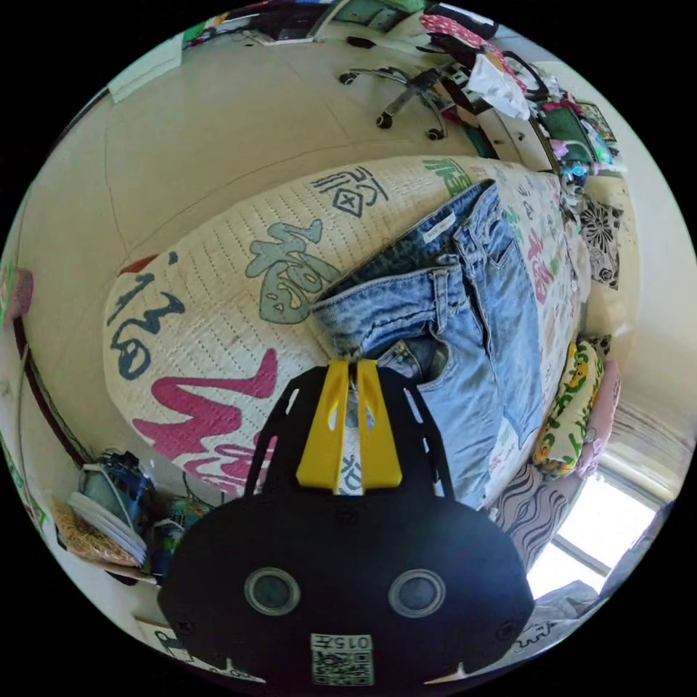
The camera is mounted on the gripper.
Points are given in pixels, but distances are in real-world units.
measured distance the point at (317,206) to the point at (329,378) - 14.1 centimeters.
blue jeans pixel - (473,306)
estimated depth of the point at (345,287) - 15.6 centimeters.
